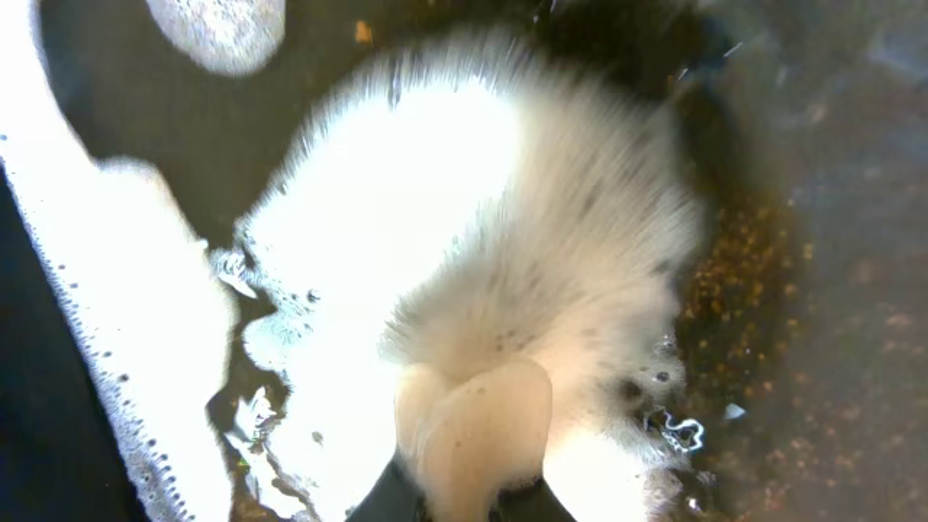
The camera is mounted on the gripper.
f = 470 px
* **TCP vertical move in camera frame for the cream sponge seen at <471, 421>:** up
